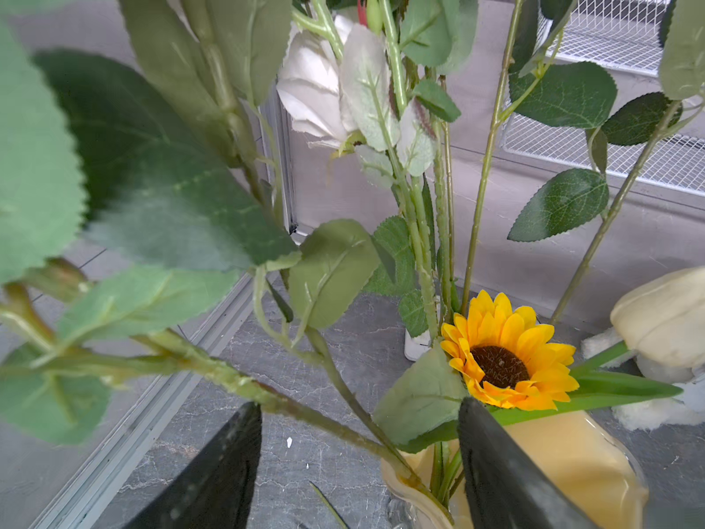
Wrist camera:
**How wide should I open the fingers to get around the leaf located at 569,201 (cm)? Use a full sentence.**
Side to side, the width of the leaf located at 569,201 is about 2.8 cm.

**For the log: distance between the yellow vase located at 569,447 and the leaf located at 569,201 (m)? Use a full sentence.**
Measured point to point, the yellow vase located at 569,447 and the leaf located at 569,201 are 0.148 m apart.

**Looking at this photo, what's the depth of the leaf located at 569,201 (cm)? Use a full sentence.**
The leaf located at 569,201 appears at a camera distance of 16.8 cm.

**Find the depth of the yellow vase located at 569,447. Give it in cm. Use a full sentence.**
The yellow vase located at 569,447 is at a depth of 19.1 cm.

